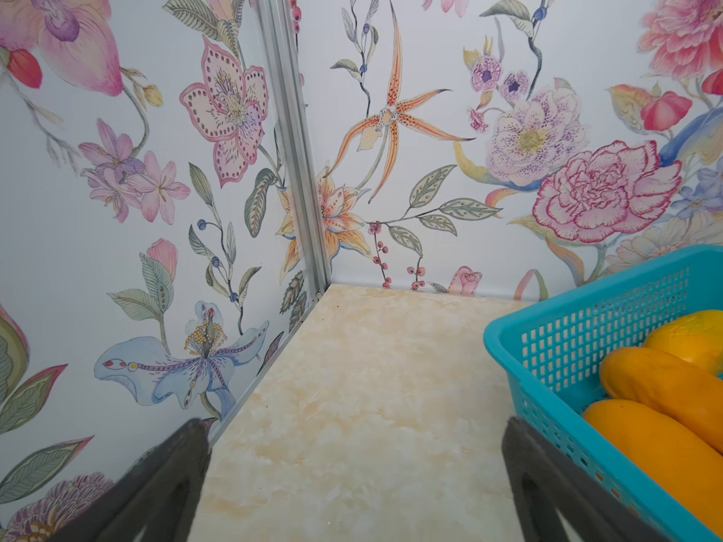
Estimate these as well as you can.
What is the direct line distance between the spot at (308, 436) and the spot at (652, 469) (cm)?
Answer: 27.9 centimeters
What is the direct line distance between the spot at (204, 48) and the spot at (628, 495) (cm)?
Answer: 50.4 centimeters
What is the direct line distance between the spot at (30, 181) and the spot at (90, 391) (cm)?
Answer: 16.4 centimeters
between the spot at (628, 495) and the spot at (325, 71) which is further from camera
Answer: The spot at (325, 71)
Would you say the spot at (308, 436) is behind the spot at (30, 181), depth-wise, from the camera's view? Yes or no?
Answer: Yes
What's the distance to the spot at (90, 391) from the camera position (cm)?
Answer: 25.9 centimeters
